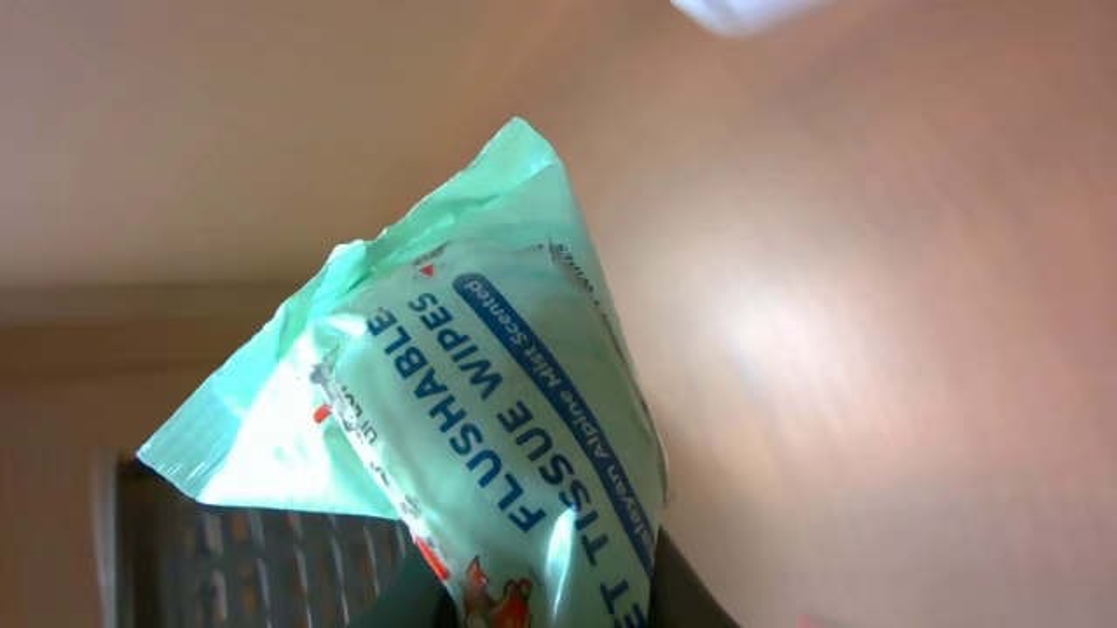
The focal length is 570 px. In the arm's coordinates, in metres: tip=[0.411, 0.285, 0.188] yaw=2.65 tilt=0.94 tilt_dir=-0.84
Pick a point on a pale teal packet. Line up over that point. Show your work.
Pale teal packet: pixel (424, 402)
Where the gripper would land: (966, 356)
Error right in the picture ≈ 0.003 m
Error up in the picture ≈ 0.026 m (measured in the arm's xy plane; from this camera angle, the point appears below the landing spot)
Picture right, in the arm's axes = (cos(yaw), sin(yaw)) = (cos(2.65), sin(2.65)) = (-0.882, 0.472)
Picture up, in the arm's axes = (-sin(yaw), cos(yaw)) = (-0.472, -0.882)
Move = error right × picture right + error up × picture up = 0.003 × (-0.882, 0.472) + 0.026 × (-0.472, -0.882) = (-0.015, -0.022) m
New position = tip + move = (0.411, 0.285) + (-0.015, -0.022) = (0.396, 0.263) m
Length of the move = √((-0.015)² + (-0.022)²) = 0.027 m
Lined up already (within 0.02 m)? 0.027 ≥ 0.02, so no
